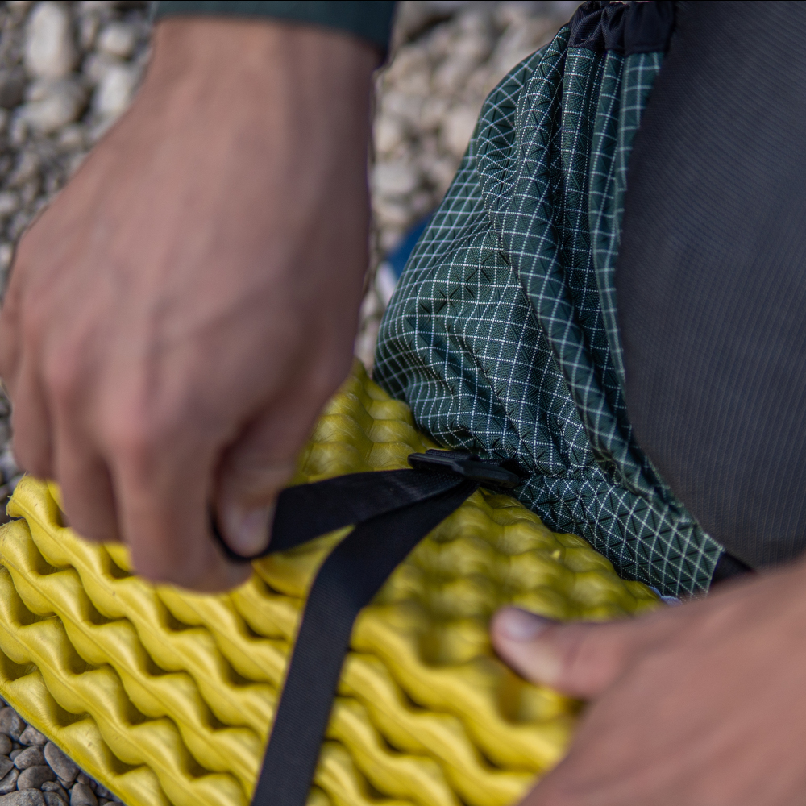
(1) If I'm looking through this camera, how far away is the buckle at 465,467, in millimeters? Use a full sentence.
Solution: Looking through the camera, the buckle at 465,467 is about 305 millimeters away.
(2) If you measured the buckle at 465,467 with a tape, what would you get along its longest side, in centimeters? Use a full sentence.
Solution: The overall length of the buckle at 465,467 works out to 3 centimeters.
